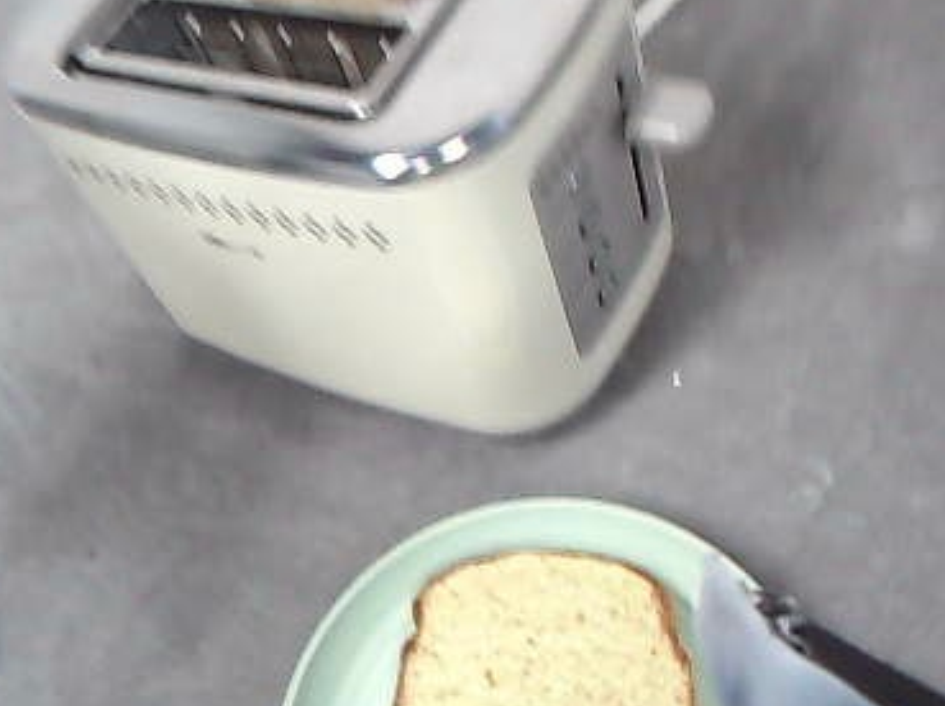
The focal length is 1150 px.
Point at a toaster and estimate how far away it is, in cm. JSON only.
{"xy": [400, 203], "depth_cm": 39.7}
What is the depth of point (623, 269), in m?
0.485
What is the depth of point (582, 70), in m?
0.407
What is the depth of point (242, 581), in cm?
52.7
